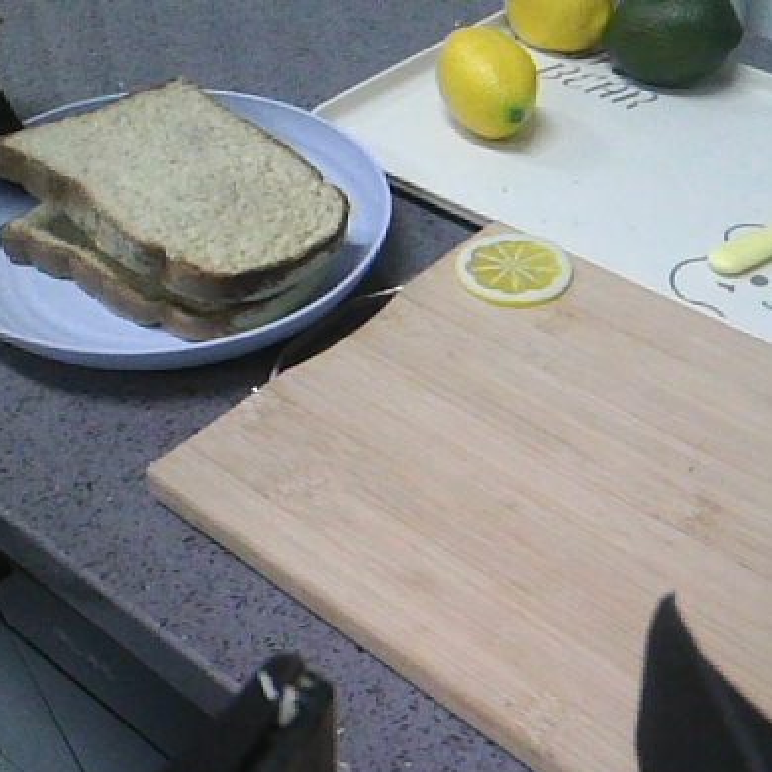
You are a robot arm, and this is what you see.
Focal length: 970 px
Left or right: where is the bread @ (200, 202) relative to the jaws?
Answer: In this image, the bread @ (200, 202) sits on the gripper's left.
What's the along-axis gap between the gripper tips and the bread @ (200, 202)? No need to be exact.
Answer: Along the tool axis, the bread @ (200, 202) sits beyond the tool tip by 37cm.
